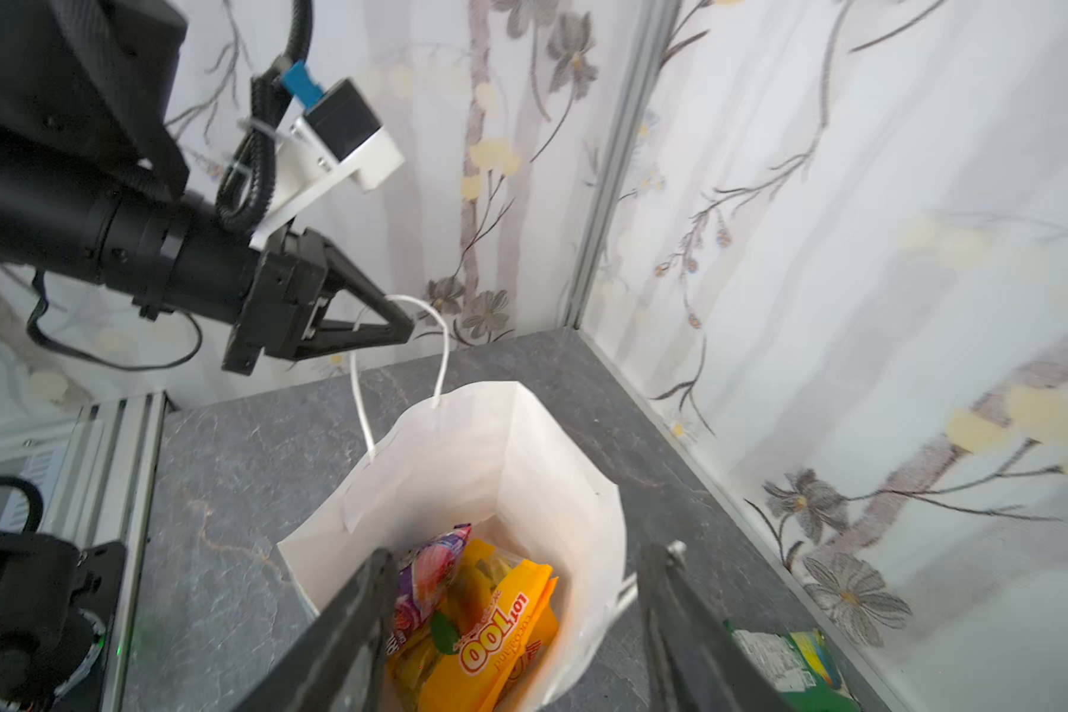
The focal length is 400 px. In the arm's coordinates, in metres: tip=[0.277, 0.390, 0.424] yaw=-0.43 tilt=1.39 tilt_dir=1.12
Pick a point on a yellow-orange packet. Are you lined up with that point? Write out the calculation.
Yellow-orange packet: at (502, 641)
Where the gripper would land if it went straight down: below the image
Error right in the image ≈ 0.032 m
Error up in the image ≈ 0.075 m
Image right, in the arm's axes = (cos(yaw), sin(yaw)) = (cos(-0.43), sin(-0.43)) = (0.909, -0.417)
Image up, in the arm's axes = (-sin(yaw), cos(yaw)) = (0.417, 0.909)
Move = error right * image right + error up * image up = 0.032 * (0.909, -0.417) + 0.075 * (0.417, 0.909) = (0.060, 0.055) m
Goal = tip + move = (0.277, 0.390) + (0.060, 0.055) = (0.337, 0.445) m
Distance to move = sqrt(0.060^2 + 0.055^2) = 0.081 m
Lined up (within 0.02 m)? 0.081 >= 0.02, so no
